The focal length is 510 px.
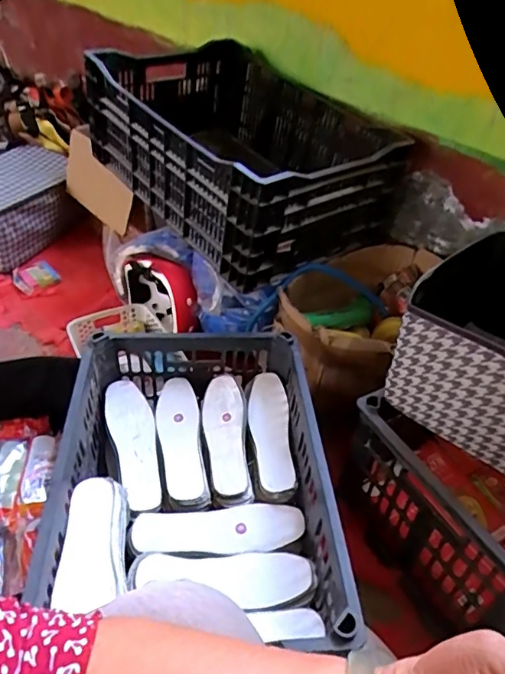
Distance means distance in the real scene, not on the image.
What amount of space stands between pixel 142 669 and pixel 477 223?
0.984m

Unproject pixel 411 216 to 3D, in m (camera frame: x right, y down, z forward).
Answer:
(0.361, -0.274, 1.150)

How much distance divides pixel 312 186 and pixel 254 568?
0.614 metres

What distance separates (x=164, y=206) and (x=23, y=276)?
0.548 meters

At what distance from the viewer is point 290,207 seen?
869 mm

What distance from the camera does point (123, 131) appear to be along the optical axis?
1.162 metres

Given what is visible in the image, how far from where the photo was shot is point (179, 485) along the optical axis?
743 mm

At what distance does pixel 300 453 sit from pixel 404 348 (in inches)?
8.58

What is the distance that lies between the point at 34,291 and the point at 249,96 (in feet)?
2.482

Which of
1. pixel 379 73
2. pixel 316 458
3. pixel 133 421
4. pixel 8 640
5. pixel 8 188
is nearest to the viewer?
pixel 8 640

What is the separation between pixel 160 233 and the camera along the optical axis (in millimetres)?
1174

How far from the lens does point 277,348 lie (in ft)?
2.832

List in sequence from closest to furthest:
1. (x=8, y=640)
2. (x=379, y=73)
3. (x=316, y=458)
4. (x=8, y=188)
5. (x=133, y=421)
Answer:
(x=8, y=640) → (x=316, y=458) → (x=133, y=421) → (x=379, y=73) → (x=8, y=188)

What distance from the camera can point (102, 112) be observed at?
104.6 cm

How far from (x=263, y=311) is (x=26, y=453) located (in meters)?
0.517

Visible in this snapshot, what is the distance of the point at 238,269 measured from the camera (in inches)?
35.55

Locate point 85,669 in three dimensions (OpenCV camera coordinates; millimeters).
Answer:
(-81, 160, 244)

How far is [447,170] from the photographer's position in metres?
1.012

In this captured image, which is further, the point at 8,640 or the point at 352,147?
the point at 352,147

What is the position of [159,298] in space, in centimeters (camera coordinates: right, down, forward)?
(-22.6, -9.4, 123.1)

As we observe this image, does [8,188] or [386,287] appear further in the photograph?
[8,188]

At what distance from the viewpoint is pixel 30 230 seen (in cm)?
145.2
